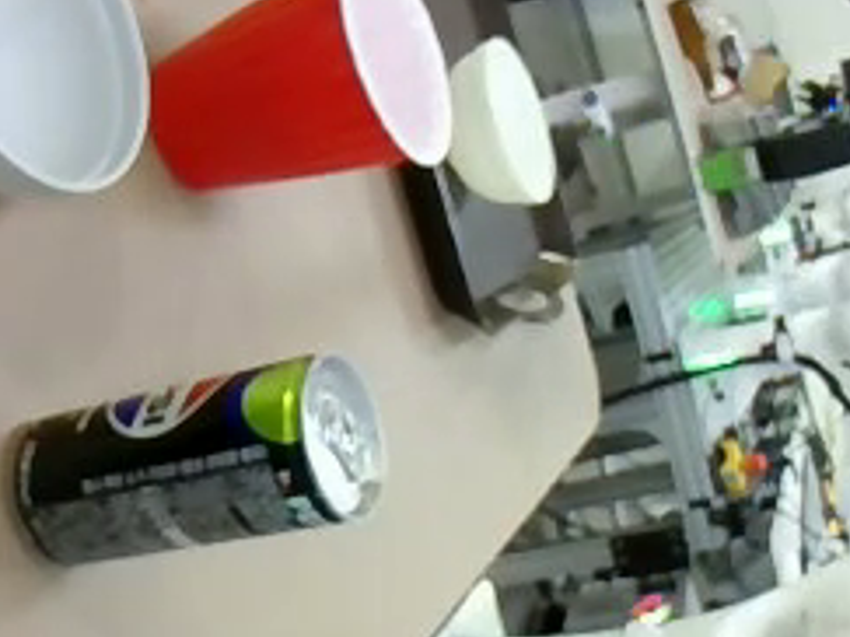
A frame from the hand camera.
will need to grip the dark can at x=274, y=449, how wide is it
(a) 50 mm (b) 221 mm (c) 466 mm (d) 105 mm
Answer:
a
Give the 3D distance separating the small white bowl at x=1, y=29 and the dark can at x=274, y=449.
(a) 68 mm (b) 113 mm (c) 316 mm (d) 189 mm
Answer:
d
So how far away from us is the dark can at x=274, y=449 in this picture?
(a) 114 mm (b) 63 mm (c) 207 mm (d) 375 mm
Answer:
d
Could you estimate how far the small white bowl at x=1, y=29 is from the camera?
(a) 617 mm (b) 434 mm
Answer:
b
I'd like the real length of the dark can at x=274, y=449, please.
(a) 127 mm (b) 226 mm
Answer:
a
